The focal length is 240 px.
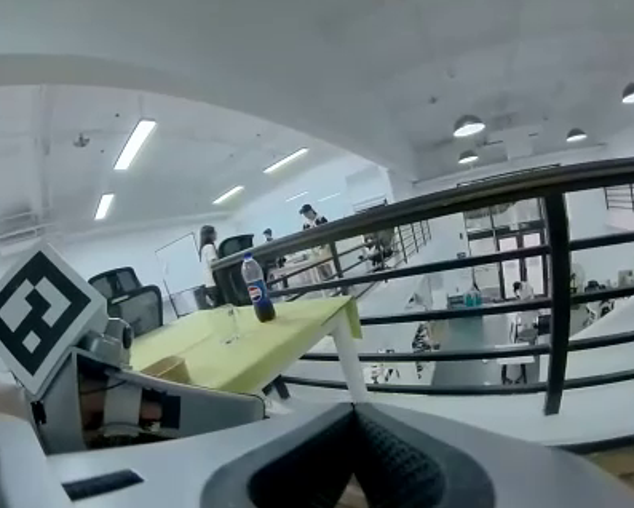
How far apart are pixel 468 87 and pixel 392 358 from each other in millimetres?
4799

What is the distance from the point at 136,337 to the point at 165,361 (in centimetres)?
95.9

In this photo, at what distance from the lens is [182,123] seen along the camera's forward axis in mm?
3627

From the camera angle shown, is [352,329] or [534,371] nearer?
[352,329]

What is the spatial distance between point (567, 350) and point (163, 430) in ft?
3.33

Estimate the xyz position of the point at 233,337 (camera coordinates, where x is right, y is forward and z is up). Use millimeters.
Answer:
(-243, 657, -235)

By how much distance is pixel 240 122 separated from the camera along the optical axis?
4.10 m

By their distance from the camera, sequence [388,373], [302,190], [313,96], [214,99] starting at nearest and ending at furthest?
1. [214,99]
2. [313,96]
3. [388,373]
4. [302,190]

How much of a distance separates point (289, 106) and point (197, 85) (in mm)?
950

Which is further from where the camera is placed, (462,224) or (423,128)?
(462,224)

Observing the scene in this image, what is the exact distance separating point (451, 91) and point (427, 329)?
4654mm

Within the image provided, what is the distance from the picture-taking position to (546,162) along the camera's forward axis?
14.222 ft

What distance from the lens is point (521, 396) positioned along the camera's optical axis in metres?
0.70

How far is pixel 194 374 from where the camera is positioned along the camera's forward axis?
482 millimetres

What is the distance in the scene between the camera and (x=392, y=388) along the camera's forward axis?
923 mm

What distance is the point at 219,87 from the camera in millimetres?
1596

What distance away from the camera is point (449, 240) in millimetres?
6338

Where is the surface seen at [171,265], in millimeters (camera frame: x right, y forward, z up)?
(-2771, 4342, -170)

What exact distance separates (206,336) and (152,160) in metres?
4.87

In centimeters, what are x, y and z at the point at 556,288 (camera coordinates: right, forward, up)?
(72.3, 51.8, -8.2)

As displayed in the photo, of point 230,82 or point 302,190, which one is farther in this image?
point 302,190

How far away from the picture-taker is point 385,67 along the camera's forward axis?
9.951ft

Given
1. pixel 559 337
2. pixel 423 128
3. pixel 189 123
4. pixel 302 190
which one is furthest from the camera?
pixel 302 190
